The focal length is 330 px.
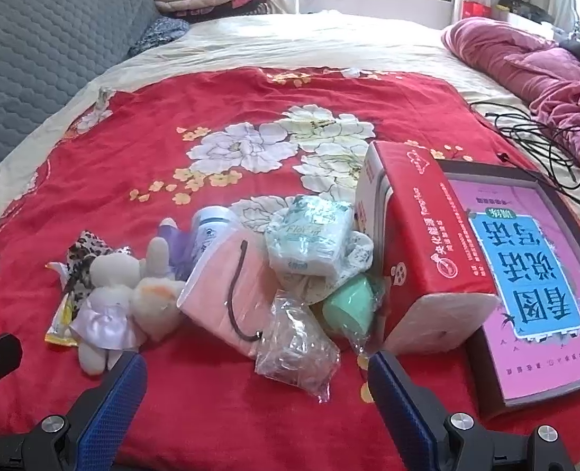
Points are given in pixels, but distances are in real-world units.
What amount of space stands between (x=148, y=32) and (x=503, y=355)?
1.766 meters

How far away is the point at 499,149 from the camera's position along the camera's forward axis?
487 mm

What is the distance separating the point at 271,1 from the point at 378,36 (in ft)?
4.579

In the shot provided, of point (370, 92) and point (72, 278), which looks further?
point (370, 92)

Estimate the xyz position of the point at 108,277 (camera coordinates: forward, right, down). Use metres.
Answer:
(0.236, -0.148, 0.032)

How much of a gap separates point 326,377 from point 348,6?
3.037 meters

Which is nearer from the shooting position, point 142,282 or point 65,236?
point 142,282

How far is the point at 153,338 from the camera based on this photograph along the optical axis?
0.238m

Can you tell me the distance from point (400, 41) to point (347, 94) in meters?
0.745

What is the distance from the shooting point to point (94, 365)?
0.201 m

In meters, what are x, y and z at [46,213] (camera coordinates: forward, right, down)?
(0.378, -0.350, -0.041)

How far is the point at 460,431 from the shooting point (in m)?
0.067

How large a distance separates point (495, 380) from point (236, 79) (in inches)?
26.72

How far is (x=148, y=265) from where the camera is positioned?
0.240 meters

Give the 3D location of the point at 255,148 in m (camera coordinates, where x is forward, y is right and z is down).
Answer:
(0.468, -0.049, -0.128)

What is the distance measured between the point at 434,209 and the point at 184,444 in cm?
25.3

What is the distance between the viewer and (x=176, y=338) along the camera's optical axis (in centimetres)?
24.4

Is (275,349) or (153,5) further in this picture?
(153,5)

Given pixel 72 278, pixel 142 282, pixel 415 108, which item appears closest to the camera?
pixel 142 282

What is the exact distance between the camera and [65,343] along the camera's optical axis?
230 mm

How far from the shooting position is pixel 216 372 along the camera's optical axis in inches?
8.80

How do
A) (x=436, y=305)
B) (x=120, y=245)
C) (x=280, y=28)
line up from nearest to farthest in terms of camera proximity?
(x=436, y=305) → (x=120, y=245) → (x=280, y=28)

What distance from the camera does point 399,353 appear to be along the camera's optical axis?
0.784ft
